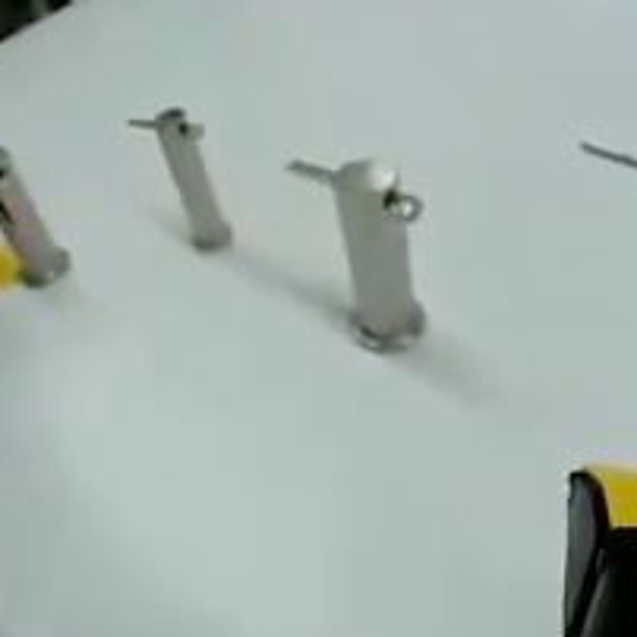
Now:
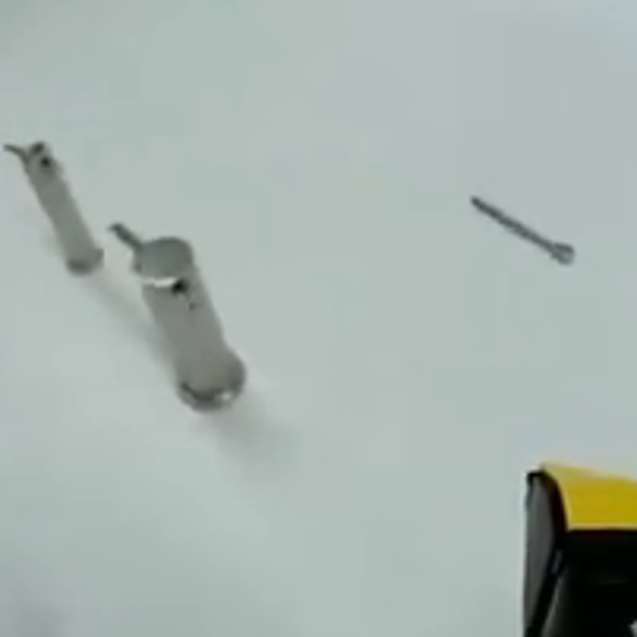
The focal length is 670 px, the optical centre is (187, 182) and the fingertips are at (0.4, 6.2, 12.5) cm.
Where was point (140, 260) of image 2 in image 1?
[337, 182]
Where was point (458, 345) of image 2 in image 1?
[610, 263]
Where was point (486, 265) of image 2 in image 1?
[609, 197]
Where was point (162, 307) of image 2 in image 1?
[361, 231]
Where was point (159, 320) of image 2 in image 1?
[352, 250]
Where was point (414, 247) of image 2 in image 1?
[541, 189]
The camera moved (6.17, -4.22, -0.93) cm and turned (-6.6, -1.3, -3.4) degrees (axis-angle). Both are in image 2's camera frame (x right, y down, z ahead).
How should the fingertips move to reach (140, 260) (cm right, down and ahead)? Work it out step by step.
Same point in image 1: (337, 182)
Lens distortion: small
With the camera's turn undone = (337, 182) rotated by (6.6, 1.3, 3.4) degrees = (356, 114)
Parallax in x = 356 - 140 = 216 px
Pixels from centre = 356 - 187 = 169 px
Depth = (focal length * move right - pixels from centre * move ahead) / parallax = (670 * 6.17 - 169 * (-0.93)) / 216 = (4133.9 - (-157.17)) / 216 = 4291.07 / 216 = 19.9 cm
Right of the camera = (x - centre x) * depth / focal length = (140 - 187) * 19.9 / 670 = -1.4 cm
Down from the camera = (y - centre y) * depth / focal length = (260 - 182) * 19.9 / 670 = 2.3 cm
From the fingertips = (right, down, depth) - fingertips = (-1.4, 2.3, 19.9) - (0.4, 6.2, 12.5) = (-1.8, -3.9, 7.4) cm
Between the fingers? no
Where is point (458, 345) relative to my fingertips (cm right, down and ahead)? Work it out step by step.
Same point in image 1: (610, 263)
Lens distortion: too large to triangulate
Depth ≈ 21.4 cm
Right of the camera ≈ 9.4 cm
Down from the camera ≈ 5.6 cm
From the fingertips = (right, down, depth) - fingertips = (9.4, 5.6, 21.4) - (0.4, 6.2, 12.5) = (9.0, -0.6, 8.9) cm
Between the fingers? no
